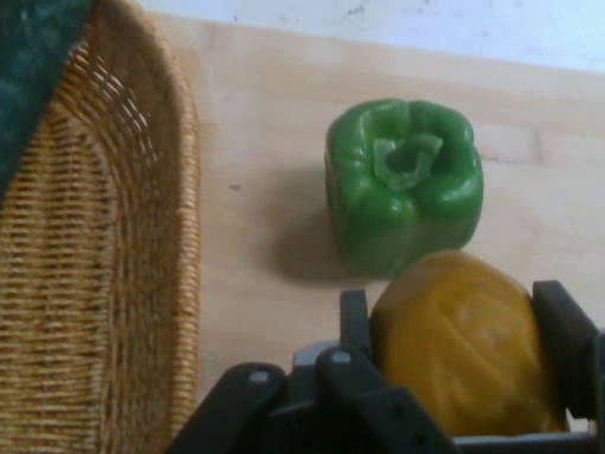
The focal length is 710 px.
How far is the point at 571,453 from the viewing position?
0.11 meters

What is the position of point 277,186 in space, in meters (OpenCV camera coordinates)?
(-0.013, -0.021, 0.379)

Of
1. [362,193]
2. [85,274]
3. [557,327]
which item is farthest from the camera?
[85,274]

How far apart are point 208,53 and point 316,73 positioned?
2.49 inches

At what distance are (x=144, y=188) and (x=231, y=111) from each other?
0.227 ft

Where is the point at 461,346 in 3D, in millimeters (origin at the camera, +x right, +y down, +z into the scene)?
(34, 26, 154)

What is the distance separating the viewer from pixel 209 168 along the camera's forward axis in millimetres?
380

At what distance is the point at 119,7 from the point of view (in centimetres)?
34.4

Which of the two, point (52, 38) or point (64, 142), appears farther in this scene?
point (64, 142)

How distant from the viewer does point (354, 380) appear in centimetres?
12.7

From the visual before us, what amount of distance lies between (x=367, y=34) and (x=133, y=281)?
20.2 cm

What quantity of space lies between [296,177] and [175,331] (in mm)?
136

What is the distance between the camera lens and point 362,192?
0.30 m

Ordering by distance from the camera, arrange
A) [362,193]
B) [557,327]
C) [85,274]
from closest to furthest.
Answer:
1. [557,327]
2. [362,193]
3. [85,274]

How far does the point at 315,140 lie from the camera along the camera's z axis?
15.42 inches

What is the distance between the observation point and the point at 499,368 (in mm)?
150

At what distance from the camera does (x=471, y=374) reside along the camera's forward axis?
150mm

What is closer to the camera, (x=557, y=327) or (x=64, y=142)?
(x=557, y=327)

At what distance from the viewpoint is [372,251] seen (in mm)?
322

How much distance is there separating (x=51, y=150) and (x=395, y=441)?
1.029 feet

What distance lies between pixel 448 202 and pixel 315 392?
176 mm

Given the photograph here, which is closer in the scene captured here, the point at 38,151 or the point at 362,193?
the point at 362,193

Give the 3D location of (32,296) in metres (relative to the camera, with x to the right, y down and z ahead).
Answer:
(-0.126, 0.032, 0.341)
